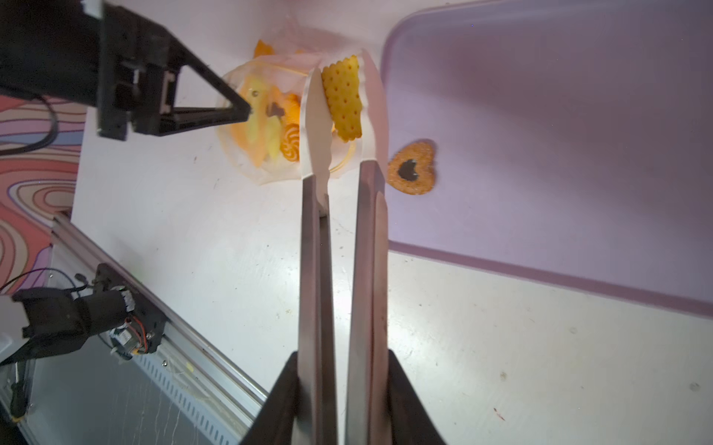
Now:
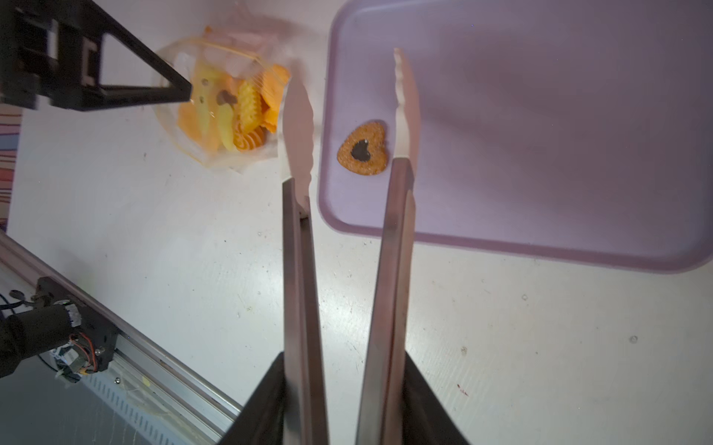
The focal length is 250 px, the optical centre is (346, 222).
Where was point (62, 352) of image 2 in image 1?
[117, 331]
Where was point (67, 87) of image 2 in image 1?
[148, 115]
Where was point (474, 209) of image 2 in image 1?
[522, 236]
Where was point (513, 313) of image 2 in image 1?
[558, 345]
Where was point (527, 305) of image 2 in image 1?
[574, 339]
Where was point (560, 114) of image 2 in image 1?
[627, 145]
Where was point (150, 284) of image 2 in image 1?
[196, 279]
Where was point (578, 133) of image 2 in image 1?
[646, 166]
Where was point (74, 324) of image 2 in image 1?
[128, 309]
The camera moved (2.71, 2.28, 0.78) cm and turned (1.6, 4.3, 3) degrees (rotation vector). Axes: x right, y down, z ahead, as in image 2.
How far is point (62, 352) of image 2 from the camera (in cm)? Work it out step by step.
In image 1: (117, 331)
Lens distortion: small, but non-square pixels can throw off triangulation
Depth by eye ≈ 40.2 cm
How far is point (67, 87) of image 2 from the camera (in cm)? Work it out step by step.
In image 1: (148, 115)
Lens distortion: small, but non-square pixels can throw off triangulation
Depth by eye ≈ 17.3 cm
